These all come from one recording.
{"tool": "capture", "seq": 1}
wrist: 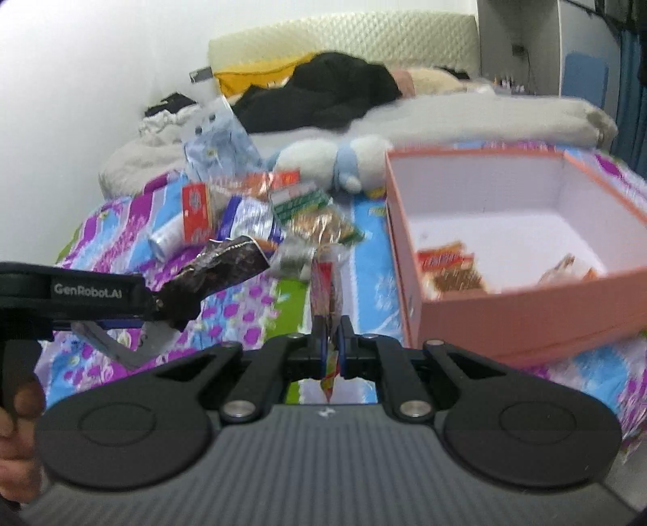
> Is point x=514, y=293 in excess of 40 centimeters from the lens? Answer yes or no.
no
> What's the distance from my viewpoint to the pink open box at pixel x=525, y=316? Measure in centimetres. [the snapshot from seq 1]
19.3 centimeters
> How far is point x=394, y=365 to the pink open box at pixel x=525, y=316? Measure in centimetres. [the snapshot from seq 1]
17.9 centimeters
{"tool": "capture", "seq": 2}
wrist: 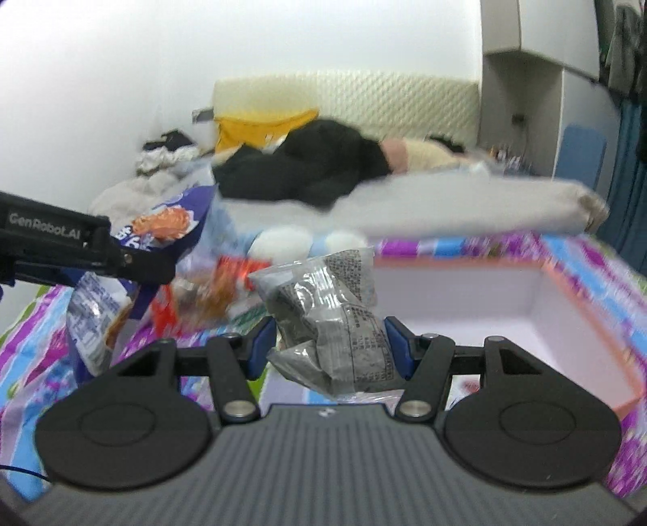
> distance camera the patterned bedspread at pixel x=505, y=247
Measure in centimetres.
63.9 centimeters
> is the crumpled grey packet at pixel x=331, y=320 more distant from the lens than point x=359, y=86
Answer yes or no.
no
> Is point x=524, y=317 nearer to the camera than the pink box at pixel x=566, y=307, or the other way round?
the pink box at pixel x=566, y=307
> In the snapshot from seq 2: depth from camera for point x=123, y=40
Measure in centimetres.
116.4 centimeters
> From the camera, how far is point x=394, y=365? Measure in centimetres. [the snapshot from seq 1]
7.6 centimeters
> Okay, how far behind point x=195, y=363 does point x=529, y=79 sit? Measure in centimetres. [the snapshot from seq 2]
145.9 centimeters
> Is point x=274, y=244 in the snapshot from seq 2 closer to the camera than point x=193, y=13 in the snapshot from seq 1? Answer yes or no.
yes
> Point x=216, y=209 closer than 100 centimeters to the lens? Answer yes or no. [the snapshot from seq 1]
yes
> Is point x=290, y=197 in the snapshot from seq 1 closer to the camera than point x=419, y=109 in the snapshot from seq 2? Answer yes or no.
yes
